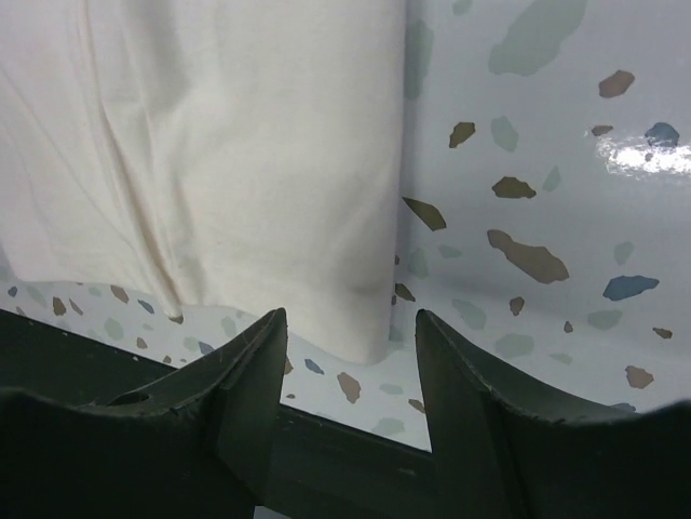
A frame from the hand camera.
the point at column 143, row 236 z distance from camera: 19.6 centimetres.
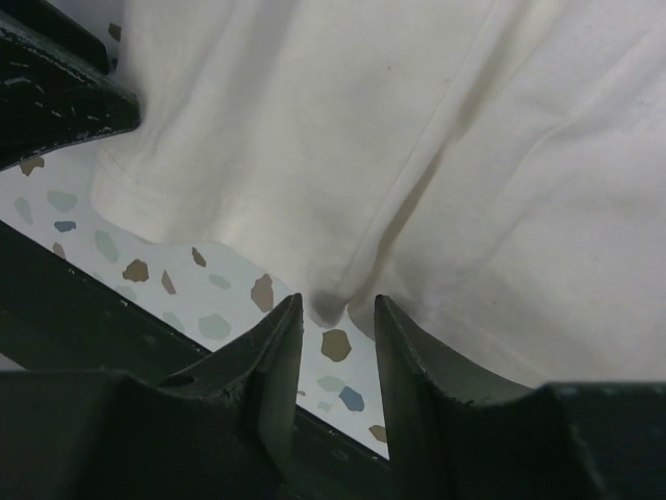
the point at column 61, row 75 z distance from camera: 12.0 centimetres.
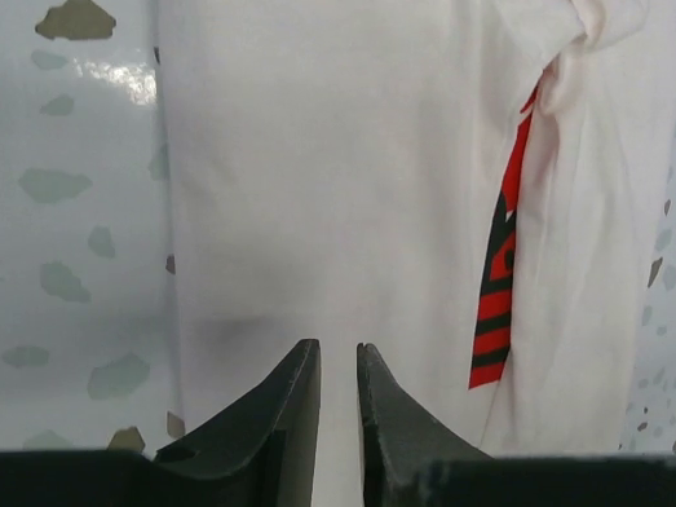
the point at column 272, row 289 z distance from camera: 18.2 centimetres.
